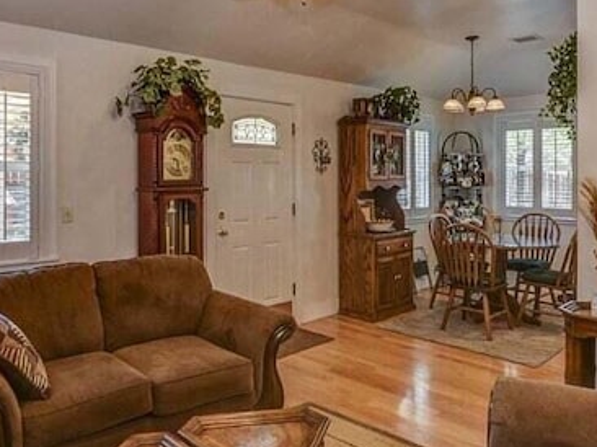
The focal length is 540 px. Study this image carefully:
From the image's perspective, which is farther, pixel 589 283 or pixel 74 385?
pixel 589 283

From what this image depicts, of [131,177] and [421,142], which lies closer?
[131,177]

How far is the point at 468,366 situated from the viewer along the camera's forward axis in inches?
174

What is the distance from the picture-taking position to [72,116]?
3.67 meters

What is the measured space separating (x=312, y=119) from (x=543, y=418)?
13.1 ft

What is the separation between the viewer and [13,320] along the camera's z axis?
281 cm

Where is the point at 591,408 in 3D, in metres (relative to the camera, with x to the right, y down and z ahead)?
(0.96, 0.60, 1.97)

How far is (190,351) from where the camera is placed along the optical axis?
3.08m

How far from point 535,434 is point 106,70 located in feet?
11.2

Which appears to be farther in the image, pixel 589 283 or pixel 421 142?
pixel 421 142

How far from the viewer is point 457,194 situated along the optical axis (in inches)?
293

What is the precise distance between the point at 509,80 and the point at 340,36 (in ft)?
9.37

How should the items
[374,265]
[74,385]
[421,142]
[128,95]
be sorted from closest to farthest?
[74,385]
[128,95]
[374,265]
[421,142]

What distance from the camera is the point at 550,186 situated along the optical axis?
702 cm

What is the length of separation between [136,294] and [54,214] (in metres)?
0.91

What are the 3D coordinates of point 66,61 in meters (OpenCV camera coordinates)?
(-1.64, -1.14, 3.60)

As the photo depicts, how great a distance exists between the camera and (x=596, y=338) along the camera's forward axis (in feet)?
10.2

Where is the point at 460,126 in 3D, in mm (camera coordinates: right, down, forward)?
(2182, -1346, 7545)

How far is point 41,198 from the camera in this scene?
11.7ft

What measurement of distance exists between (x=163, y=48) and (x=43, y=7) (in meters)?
1.06

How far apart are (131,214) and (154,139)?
615 mm

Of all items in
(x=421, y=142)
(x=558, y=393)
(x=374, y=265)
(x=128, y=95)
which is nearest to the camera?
(x=558, y=393)

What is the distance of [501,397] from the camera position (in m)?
2.06
